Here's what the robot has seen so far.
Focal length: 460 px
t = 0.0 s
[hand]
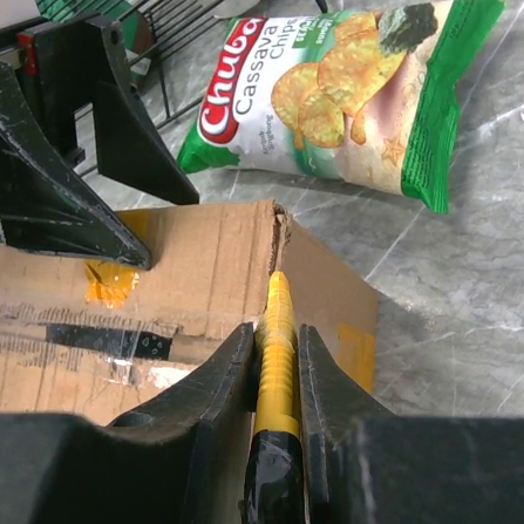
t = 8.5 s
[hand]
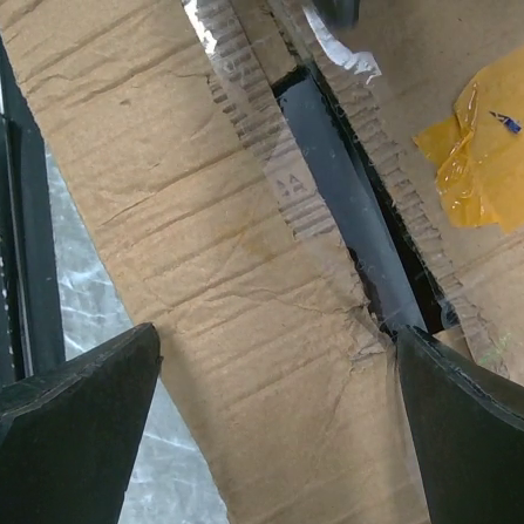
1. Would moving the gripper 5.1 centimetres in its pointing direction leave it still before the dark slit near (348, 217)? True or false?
False
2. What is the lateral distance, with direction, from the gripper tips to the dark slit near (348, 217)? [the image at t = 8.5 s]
Roughly 2.2 centimetres to the right.
